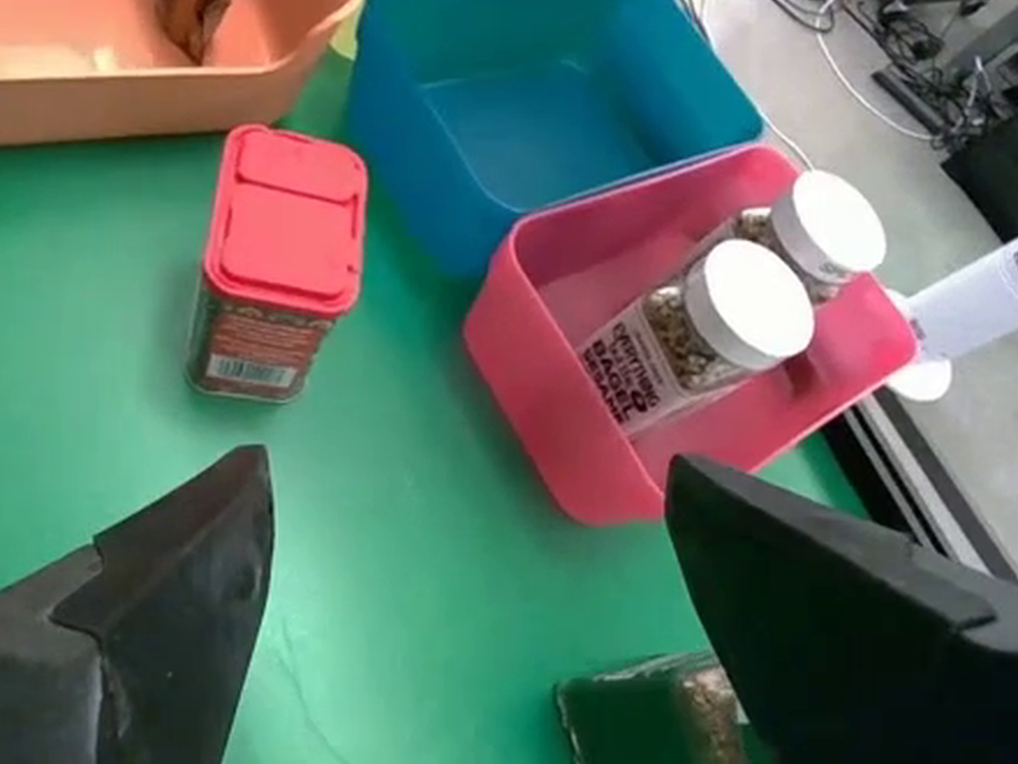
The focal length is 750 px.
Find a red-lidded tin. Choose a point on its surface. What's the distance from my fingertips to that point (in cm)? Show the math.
Where the fingertips would meet: at (484, 478), depth: about 10.9 cm
Red-lidded tin: at (285, 246), depth: about 23.1 cm
Ahead = object depth - fingertip depth = 23.1 - 10.9 = 12.2 cm
Right of the fingertips: about -4.9 cm
Down from the fingertips: about -5.0 cm
Straight-line distance = sqrt(ahead^2 + right^2 + down^2) = sqrt(12.2^2 + (-4.9)^2 + (-5.0)^2) = 14.1 cm
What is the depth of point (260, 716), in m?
0.252
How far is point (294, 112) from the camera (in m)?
0.367
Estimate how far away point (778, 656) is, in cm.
8.4
